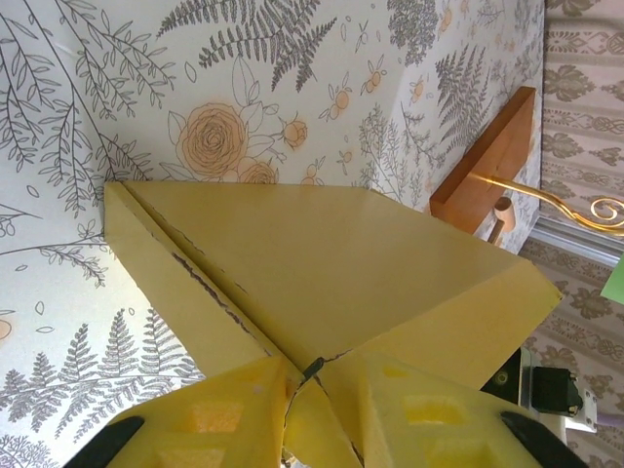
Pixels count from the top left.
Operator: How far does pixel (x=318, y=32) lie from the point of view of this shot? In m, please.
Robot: 0.221 metres from the camera.
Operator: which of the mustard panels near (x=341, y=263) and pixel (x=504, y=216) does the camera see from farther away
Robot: That's pixel (x=504, y=216).
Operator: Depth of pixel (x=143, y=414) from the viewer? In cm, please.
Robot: Close to 6.5 centimetres.
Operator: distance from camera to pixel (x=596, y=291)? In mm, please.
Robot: It's 777 millimetres away.
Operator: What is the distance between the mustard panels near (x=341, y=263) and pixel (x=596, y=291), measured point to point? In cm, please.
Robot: Best guess: 85.1 centimetres.
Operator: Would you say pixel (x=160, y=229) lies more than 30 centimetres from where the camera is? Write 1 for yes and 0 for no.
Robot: 0
